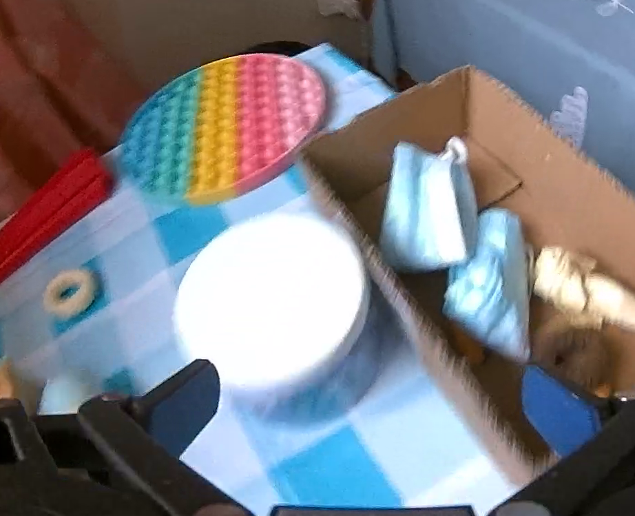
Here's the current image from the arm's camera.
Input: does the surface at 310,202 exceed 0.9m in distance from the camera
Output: No.
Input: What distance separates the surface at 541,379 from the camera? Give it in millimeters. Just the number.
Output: 123
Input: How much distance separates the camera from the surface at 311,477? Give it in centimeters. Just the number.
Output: 26.2
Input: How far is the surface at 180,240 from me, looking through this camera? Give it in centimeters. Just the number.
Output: 38.9
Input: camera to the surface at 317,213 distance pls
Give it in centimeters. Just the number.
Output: 37.1
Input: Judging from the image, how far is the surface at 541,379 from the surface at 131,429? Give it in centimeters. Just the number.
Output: 9.9
